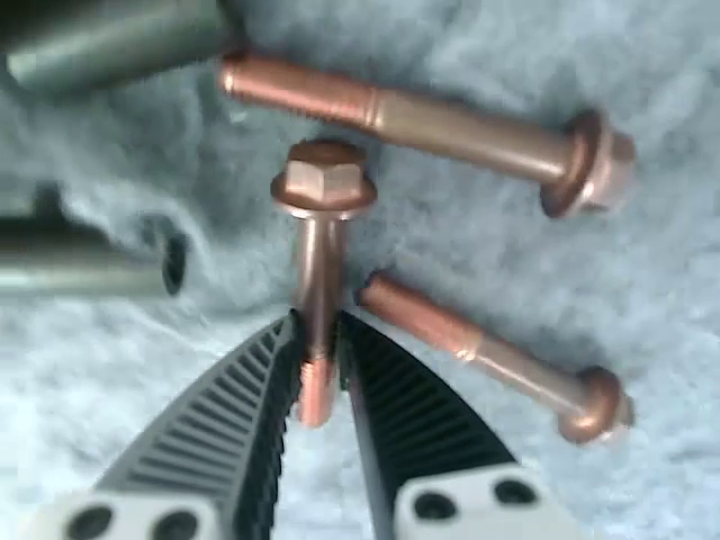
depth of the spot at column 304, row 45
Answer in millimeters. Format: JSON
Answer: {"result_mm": 95}
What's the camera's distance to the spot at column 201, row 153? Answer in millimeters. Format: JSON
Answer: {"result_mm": 105}
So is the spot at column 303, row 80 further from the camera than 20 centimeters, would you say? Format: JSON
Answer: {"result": false}
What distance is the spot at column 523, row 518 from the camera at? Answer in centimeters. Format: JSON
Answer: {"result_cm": 7}
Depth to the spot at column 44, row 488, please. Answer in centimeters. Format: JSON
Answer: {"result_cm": 15}
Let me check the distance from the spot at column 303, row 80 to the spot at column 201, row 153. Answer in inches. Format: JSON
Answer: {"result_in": 1}
